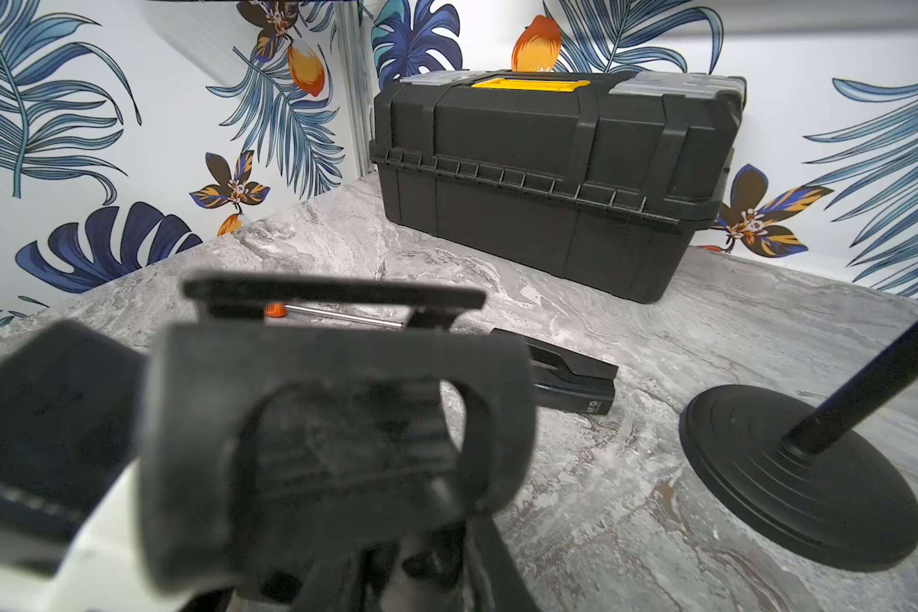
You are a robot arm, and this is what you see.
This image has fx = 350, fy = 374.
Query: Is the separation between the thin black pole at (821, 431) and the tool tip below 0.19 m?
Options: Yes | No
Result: No
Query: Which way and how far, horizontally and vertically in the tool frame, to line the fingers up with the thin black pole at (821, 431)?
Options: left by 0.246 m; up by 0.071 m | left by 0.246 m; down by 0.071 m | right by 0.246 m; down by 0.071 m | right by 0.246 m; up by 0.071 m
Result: right by 0.246 m; down by 0.071 m
